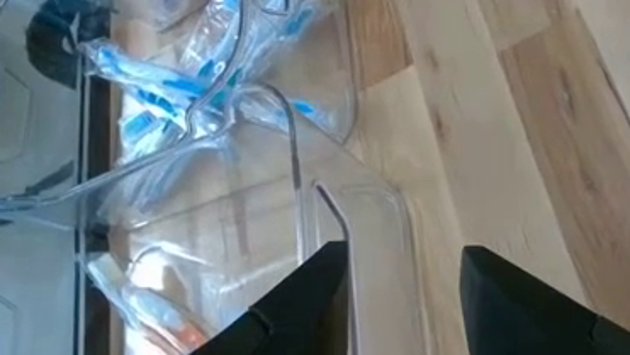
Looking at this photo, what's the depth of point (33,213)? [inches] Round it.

14

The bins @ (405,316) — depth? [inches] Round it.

10

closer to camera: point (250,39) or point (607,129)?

point (607,129)

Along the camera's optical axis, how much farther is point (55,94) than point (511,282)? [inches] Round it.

16

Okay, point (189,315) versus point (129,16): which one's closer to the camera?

point (189,315)

